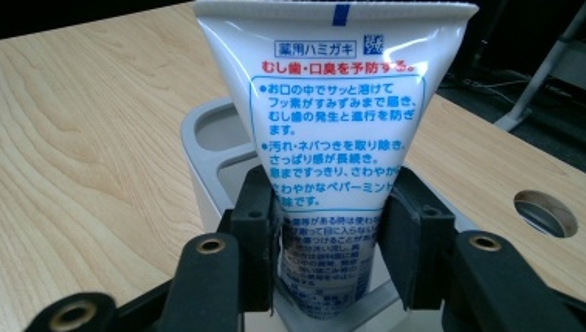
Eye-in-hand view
The distance from the camera to the toothpaste tube at (335, 134) comes out to 7.6 cm.
The distance between the lens and the point at (110, 160) is 28.6 cm.
The segment joining the point at (317, 194) and the point at (392, 17) has a length of 4.2 cm.
Relative to the camera, the point at (526, 124) is deeper than the point at (244, 36) by 147.5 cm.
